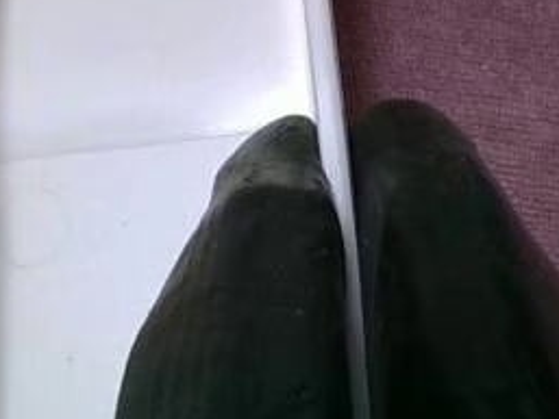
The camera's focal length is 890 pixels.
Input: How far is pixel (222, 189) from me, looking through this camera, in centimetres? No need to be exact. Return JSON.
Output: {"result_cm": 8}
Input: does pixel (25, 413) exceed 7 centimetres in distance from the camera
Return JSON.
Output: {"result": true}
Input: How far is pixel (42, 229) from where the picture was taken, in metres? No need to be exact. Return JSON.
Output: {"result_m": 0.14}
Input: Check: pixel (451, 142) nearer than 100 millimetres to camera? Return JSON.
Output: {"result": true}
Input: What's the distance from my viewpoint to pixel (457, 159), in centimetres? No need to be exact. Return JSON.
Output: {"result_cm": 8}
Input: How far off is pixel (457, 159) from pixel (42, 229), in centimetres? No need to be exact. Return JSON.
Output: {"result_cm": 8}
